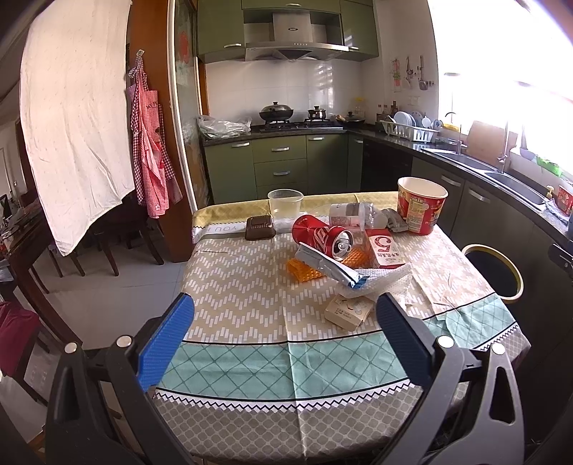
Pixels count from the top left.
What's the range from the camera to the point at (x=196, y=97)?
That's 1507 millimetres.
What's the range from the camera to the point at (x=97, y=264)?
That's 1547 millimetres.
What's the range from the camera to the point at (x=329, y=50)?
That's 1472 millimetres.
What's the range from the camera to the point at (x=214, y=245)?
That's 476 millimetres.
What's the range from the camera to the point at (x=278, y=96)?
That's 1970 millimetres.
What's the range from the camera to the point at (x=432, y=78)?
That's 1124 millimetres.
